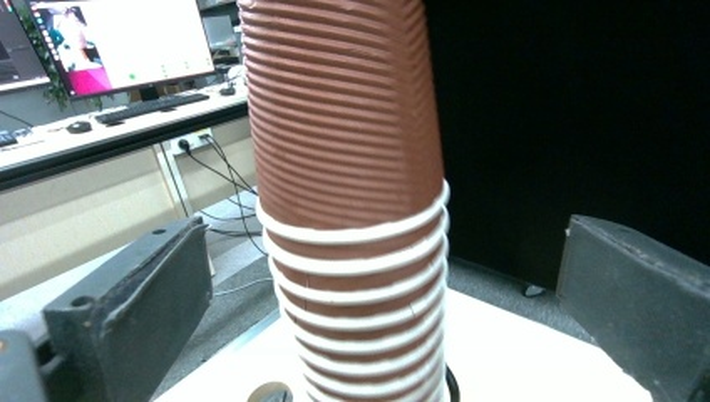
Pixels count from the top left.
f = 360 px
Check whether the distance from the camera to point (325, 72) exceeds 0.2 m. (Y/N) N
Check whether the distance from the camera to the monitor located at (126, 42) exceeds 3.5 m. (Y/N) N
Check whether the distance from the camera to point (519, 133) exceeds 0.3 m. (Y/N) Y
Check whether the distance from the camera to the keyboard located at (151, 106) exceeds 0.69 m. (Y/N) Y
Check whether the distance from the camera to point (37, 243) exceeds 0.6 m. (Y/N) Y
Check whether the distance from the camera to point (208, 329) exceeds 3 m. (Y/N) N
